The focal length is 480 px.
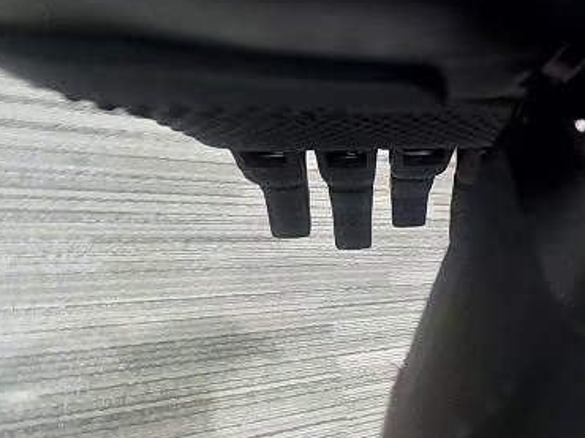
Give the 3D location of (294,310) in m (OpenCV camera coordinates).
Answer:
(0.005, 0.116, 0.631)

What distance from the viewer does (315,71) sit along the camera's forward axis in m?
0.063

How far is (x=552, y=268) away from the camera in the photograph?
0.053m

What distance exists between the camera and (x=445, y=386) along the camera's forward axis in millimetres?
71

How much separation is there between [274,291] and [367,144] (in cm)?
54.6

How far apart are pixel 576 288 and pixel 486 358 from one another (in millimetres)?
17

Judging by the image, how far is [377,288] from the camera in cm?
67.0

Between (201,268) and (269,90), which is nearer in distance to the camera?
(269,90)

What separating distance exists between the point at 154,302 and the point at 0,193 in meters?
0.190

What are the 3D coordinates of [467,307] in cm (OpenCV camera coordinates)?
(2.5, 1.3, 6.6)

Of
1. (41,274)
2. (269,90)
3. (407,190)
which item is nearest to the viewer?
(269,90)

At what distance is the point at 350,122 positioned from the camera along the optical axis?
0.080 m

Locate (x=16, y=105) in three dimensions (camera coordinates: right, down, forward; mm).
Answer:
(-295, -127, 607)

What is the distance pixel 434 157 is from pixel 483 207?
0.136 ft

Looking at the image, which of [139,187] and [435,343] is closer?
[435,343]

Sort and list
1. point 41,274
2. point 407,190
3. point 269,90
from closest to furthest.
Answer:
1. point 269,90
2. point 407,190
3. point 41,274

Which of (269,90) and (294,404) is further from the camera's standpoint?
(294,404)

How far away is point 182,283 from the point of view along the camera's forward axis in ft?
1.975

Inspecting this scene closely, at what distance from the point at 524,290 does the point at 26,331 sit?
1.928 feet

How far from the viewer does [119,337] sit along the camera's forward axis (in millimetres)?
575

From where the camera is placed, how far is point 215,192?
63.8cm

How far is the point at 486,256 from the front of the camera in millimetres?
63

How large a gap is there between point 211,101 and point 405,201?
8.7 centimetres
